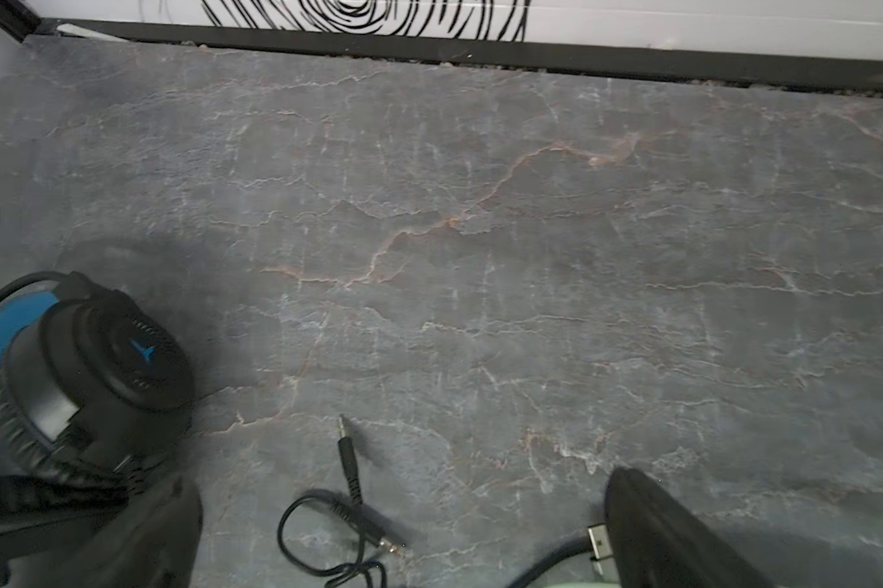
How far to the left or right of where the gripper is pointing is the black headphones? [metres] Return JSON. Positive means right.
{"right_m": -0.165}
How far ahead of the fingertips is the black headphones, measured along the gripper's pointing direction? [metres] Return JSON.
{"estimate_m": 0.092}
